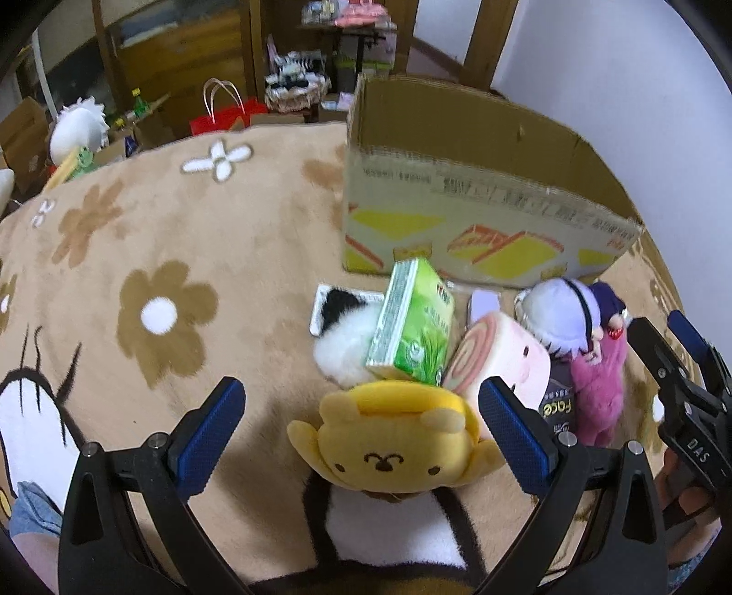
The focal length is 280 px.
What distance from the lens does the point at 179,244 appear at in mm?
226

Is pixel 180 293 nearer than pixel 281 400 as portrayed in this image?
No

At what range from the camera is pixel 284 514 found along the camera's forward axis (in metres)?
0.138

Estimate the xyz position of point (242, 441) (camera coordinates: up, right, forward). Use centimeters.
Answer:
(-9.4, -7.9, 15.7)

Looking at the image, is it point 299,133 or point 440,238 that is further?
point 299,133

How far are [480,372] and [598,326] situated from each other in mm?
123

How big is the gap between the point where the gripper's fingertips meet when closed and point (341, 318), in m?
0.042

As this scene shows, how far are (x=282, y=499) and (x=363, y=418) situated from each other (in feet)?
0.298

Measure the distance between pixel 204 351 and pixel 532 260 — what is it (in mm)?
256

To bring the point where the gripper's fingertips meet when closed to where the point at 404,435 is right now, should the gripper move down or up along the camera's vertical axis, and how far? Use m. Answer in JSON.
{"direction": "down", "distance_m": 0.027}

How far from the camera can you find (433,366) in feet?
0.527

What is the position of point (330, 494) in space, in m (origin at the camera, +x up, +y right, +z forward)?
(-0.125, -0.021, 0.148)

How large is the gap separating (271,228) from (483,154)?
0.228 metres

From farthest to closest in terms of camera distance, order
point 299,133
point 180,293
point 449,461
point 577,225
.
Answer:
point 299,133 > point 180,293 > point 577,225 > point 449,461

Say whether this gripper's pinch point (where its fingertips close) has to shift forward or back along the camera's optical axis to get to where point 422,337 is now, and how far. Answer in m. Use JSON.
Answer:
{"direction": "forward", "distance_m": 0.024}

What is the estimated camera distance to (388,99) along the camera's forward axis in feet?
0.692

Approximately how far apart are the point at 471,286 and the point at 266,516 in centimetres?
23.4

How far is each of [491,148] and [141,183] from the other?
0.429 metres

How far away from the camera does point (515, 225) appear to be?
6.23 inches

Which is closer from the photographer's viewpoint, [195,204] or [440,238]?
[440,238]

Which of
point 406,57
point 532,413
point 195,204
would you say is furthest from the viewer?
point 406,57

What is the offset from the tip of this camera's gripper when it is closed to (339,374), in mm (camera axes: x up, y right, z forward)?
(-9, -13, 30)

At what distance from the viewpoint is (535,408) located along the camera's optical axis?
13.6 cm

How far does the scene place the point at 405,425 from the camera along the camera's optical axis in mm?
119

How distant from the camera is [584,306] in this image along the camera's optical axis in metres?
0.163

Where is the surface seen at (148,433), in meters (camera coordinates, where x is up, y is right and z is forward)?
(-0.099, -0.157, 0.144)

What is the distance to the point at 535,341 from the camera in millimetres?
158
